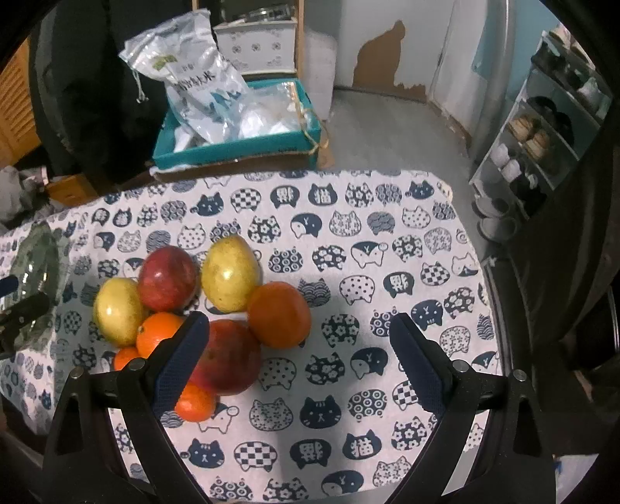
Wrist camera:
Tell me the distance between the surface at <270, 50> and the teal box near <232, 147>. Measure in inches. 13.8 inches
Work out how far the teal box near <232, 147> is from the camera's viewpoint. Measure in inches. 16.6 inches
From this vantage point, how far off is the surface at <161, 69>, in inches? 12.3 inches
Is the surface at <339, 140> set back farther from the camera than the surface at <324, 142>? yes
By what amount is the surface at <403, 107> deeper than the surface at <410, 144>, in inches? 8.3 inches
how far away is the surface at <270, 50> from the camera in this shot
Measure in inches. 18.8 inches
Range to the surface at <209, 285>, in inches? 8.8 inches
